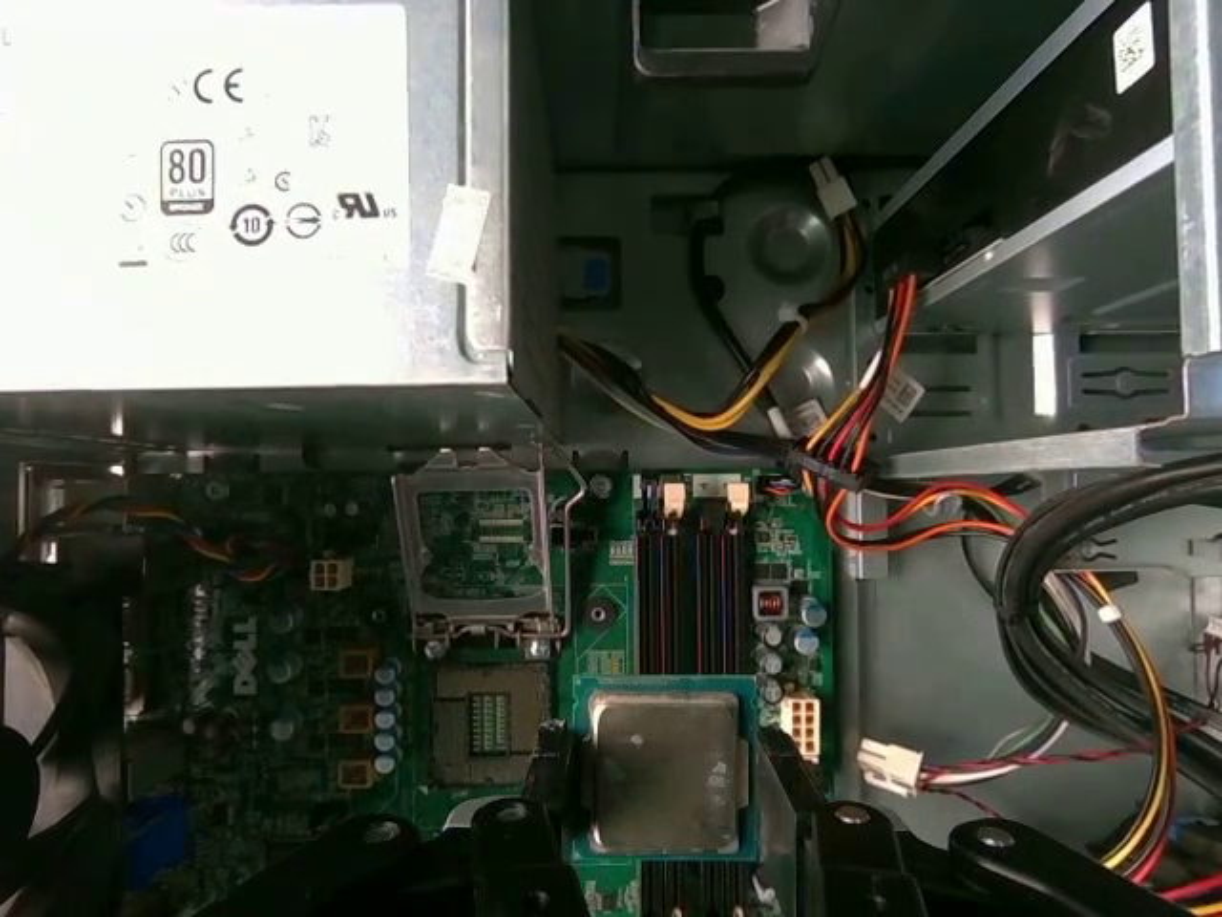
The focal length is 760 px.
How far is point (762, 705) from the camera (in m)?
0.251
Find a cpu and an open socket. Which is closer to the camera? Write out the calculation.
Cpu: at (667, 770), depth ≈ 14.8 cm
Open socket: at (487, 723), depth ≈ 25.5 cm
Comparison: 14.8 < 25.5
Answer: cpu
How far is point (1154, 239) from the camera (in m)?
0.164
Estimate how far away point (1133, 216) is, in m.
0.150
